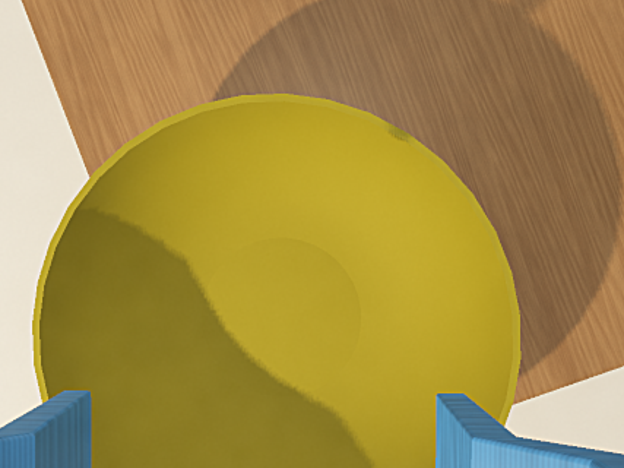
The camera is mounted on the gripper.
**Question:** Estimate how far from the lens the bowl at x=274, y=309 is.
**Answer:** About 26.9 centimetres from the camera.

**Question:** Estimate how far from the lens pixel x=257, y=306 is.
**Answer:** About 26.9 centimetres from the camera.

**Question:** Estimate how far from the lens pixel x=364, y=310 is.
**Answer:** About 26.8 centimetres from the camera.

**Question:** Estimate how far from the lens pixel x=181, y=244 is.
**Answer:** About 26.4 centimetres from the camera.

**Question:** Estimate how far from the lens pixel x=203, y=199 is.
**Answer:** About 25.8 centimetres from the camera.

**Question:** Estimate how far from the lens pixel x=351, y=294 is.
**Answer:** About 26.8 centimetres from the camera.

